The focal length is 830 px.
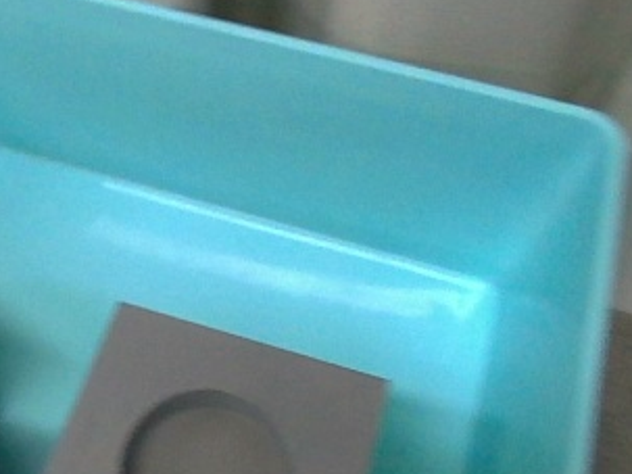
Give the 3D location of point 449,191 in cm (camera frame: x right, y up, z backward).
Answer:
(5.1, 1.7, -33.8)

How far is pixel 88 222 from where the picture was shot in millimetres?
367

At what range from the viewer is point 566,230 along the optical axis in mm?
308

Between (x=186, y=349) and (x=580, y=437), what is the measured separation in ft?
0.38

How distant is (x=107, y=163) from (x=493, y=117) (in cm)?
17.0

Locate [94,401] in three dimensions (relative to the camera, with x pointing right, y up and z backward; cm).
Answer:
(-6.6, -4.9, -24.0)

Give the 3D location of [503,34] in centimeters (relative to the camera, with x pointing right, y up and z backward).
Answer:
(6.3, 6.9, -30.7)

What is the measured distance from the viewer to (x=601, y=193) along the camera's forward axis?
0.29 metres

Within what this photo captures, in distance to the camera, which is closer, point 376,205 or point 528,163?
point 528,163

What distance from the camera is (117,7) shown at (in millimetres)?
304

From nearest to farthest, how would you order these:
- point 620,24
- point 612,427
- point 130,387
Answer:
1. point 130,387
2. point 620,24
3. point 612,427

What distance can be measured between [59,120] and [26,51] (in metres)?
0.04

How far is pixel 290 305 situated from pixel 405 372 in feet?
0.18

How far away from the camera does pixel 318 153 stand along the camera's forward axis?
13.31 inches

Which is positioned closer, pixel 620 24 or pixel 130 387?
pixel 130 387

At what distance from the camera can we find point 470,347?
35.4cm

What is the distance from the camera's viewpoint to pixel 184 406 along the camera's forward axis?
0.25m

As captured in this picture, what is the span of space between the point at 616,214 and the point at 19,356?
0.23 metres

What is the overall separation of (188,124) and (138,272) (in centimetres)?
6.7

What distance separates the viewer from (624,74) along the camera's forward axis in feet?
1.07

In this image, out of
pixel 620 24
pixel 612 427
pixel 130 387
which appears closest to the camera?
pixel 130 387

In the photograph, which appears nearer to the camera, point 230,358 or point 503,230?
point 230,358

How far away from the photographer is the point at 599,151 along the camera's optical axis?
0.982 ft
